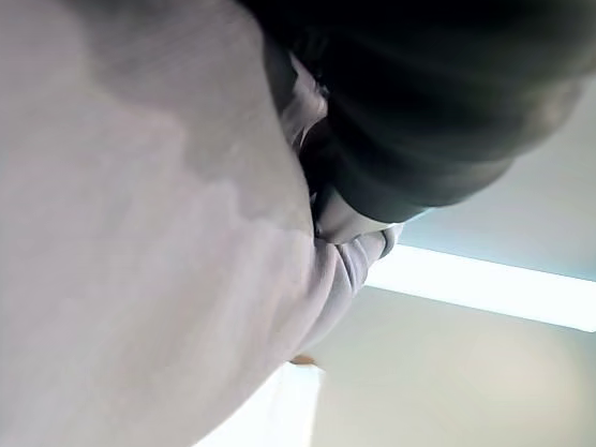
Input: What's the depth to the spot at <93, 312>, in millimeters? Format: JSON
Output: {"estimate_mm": 73}
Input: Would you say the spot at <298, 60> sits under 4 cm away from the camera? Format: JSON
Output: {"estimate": false}
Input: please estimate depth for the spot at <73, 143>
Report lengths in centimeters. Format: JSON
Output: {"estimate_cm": 7.5}
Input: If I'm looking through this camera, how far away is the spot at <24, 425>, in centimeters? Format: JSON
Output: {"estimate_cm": 7.0}
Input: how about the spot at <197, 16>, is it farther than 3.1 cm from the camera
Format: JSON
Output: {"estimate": true}
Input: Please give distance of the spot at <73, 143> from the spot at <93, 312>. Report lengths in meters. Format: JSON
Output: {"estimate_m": 0.038}
